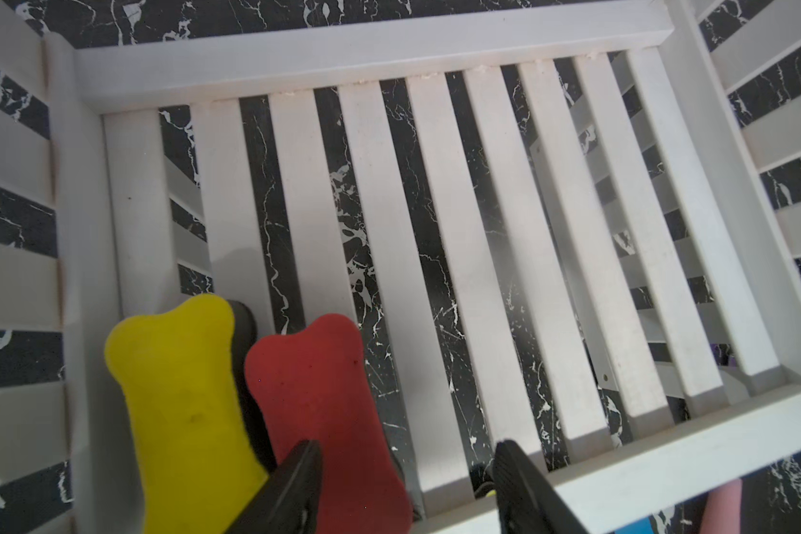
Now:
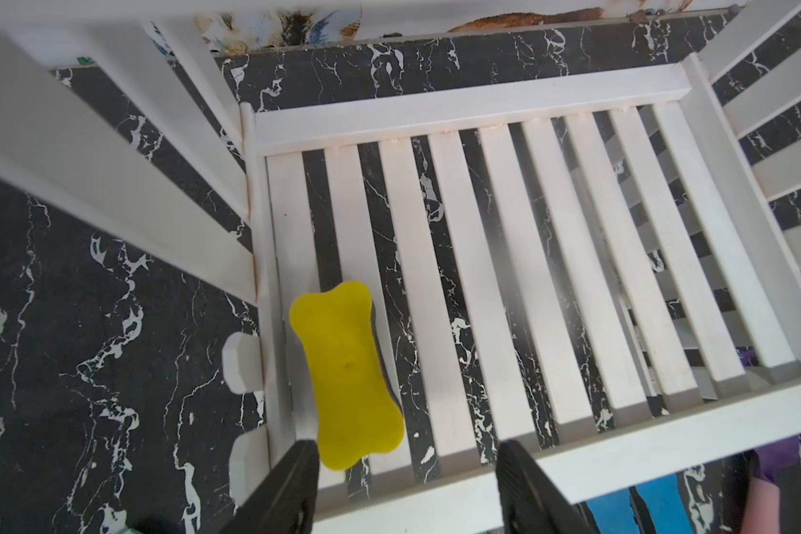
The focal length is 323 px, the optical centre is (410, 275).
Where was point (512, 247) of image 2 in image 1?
[446, 236]
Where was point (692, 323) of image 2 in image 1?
[664, 323]
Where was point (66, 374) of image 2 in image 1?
out of view
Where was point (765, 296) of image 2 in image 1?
[749, 289]
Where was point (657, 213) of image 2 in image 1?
[628, 188]
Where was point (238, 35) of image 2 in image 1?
out of view
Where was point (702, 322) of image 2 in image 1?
[676, 324]
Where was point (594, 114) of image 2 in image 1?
[556, 62]
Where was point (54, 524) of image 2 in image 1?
out of view
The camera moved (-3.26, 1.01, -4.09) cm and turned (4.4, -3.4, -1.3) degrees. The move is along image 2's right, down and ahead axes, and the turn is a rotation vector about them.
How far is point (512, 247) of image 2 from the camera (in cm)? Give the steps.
Same point in image 1: (446, 236)
Lens distortion: small
Corrected for the turn = (446, 236) rotated by (-4.4, 3.4, 1.3) degrees = (466, 262)
Parallax in x = 466 - 512 = -46 px
Pixels from centre = 466 - 410 = 56 px
Depth = (focal length * move right - pixels from centre * move ahead) / parallax = (323 * (-3.26) - 56 * (-4.09)) / (-46) = (-1052.98 - (-229.04)) / (-46) = -823.94 / (-46) = 17.9 cm
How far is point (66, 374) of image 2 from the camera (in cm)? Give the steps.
Same point in image 1: out of view, so can't triangulate
Depth by eye: about 26.2 cm
